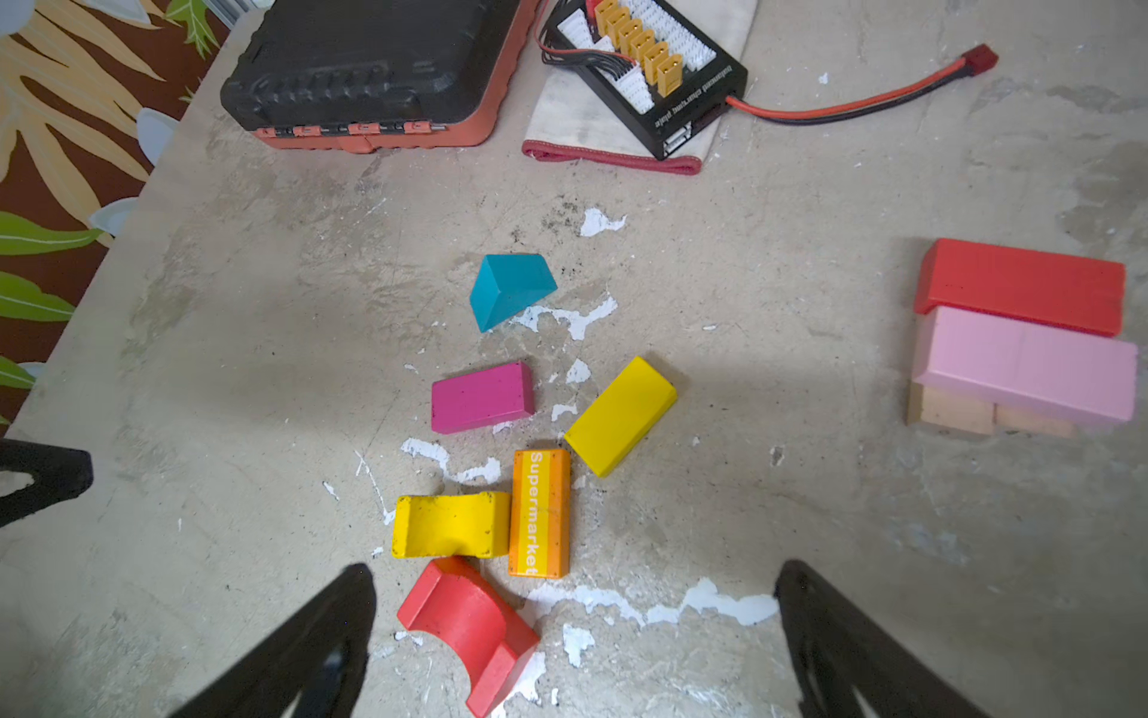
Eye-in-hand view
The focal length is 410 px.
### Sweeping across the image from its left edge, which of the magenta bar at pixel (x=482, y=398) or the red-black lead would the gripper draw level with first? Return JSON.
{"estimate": "the magenta bar"}

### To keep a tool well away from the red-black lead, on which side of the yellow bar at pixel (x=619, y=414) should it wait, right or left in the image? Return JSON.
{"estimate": "left"}

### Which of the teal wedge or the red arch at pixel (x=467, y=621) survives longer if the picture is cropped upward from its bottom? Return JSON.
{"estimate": "the teal wedge"}

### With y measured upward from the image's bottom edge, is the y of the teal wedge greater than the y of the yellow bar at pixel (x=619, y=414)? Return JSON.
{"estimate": "yes"}

